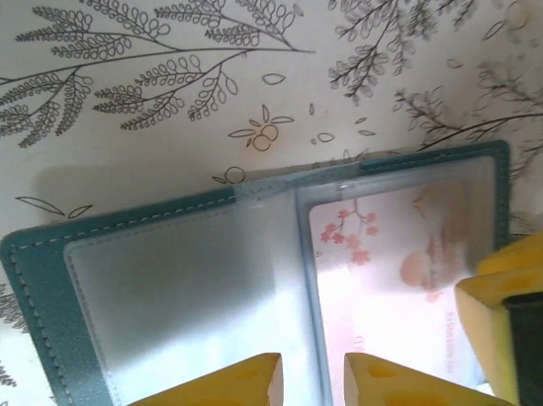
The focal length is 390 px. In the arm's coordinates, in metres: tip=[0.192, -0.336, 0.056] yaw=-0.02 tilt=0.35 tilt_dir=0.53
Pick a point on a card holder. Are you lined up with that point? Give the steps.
Card holder: pixel (46, 287)
Going straight down, the gripper lands at: (277, 300)
Gap right in the picture ~ -0.067 m
Gap up in the picture ~ 0.014 m
Picture right, in the arm's axes = (cos(yaw), sin(yaw)) = (cos(-0.02), sin(-0.02)) = (1.000, -0.020)
Picture up, in the arm's axes = (-sin(yaw), cos(yaw)) = (0.020, 1.000)
Move = gap right * picture right + gap up * picture up = -0.067 * (1.000, -0.020) + 0.014 * (0.020, 1.000) = (-0.067, 0.015) m
New position = tip + move = (0.192, -0.336) + (-0.067, 0.015) = (0.125, -0.321) m
Distance to move = sqrt((-0.067)**2 + 0.015**2) = 0.069 m
Lined up (within 0.02 m)? 0.069 >= 0.02, so no
